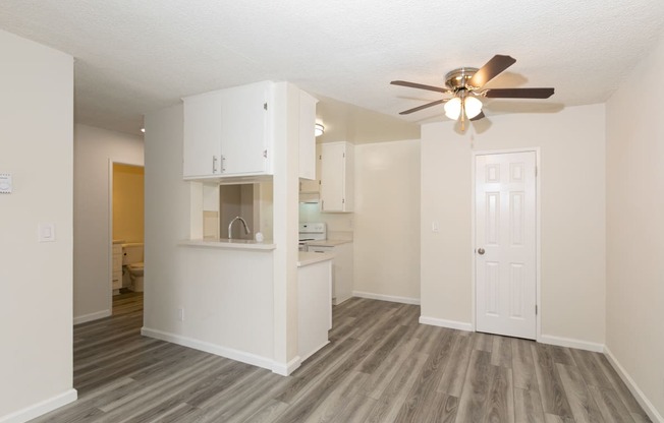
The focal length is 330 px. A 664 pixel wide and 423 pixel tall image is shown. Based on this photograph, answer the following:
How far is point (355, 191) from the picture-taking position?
5418mm

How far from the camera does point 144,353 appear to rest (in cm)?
316

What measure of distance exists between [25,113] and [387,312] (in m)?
4.17

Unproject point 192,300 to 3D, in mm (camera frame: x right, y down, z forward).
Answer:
(-1398, 896, 3289)

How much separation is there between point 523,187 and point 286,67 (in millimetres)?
2778

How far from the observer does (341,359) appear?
3031 mm

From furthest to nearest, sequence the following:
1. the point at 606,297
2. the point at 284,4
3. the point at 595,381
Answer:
the point at 606,297 > the point at 595,381 > the point at 284,4

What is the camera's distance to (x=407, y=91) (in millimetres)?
2889

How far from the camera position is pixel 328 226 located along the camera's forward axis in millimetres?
5621

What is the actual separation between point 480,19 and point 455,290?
2923 mm

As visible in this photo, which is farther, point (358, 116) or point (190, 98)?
point (358, 116)

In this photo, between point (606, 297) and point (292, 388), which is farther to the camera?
point (606, 297)

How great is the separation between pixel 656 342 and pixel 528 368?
1.00 metres

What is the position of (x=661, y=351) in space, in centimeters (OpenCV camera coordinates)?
(205, 87, 204)

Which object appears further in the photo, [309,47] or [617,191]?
[617,191]

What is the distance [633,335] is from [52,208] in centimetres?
433

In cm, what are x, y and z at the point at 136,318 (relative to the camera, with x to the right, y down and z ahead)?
(-256, 141, 429)

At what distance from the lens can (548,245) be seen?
343 centimetres

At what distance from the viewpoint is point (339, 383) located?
102 inches

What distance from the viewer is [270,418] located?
2.16 meters

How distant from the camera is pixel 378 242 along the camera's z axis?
5.24 meters

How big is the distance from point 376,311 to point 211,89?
3416 millimetres

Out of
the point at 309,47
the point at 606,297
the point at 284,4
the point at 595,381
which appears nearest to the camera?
the point at 284,4
